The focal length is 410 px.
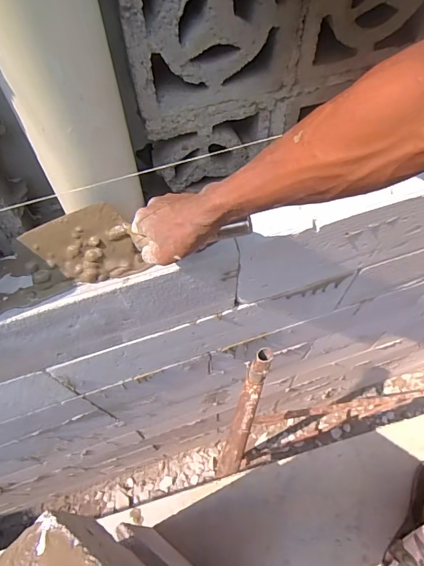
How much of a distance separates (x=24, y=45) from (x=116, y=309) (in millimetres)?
339

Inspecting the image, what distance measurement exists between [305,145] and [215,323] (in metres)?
0.47

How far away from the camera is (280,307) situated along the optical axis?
0.77 meters

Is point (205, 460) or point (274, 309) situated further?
point (205, 460)

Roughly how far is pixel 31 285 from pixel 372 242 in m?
0.51

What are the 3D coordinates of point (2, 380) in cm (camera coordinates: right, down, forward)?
(-33.6, 15.6, 66.3)

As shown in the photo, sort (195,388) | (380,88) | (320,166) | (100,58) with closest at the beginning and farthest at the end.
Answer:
(380,88), (320,166), (100,58), (195,388)

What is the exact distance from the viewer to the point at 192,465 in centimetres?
203.4

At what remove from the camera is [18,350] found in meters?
0.60

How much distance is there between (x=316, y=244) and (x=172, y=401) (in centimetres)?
71.8

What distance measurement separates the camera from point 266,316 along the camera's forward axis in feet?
2.59

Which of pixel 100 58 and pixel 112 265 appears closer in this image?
pixel 100 58

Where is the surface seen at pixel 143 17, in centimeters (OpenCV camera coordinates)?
(-6.9, -26.8, 41.6)

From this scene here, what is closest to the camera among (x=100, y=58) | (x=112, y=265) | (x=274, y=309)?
(x=100, y=58)

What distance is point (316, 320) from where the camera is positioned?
0.93 meters

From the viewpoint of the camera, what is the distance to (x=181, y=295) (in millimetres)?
609

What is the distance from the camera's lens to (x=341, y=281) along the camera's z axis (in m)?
0.75

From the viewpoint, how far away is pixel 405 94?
258mm

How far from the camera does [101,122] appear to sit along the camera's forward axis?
429mm

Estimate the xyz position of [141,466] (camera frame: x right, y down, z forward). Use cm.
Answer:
(-33.9, 88.9, 199.3)

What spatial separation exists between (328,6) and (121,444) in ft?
4.38

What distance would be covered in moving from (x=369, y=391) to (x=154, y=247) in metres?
1.97

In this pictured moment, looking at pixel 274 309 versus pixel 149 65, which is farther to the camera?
pixel 274 309
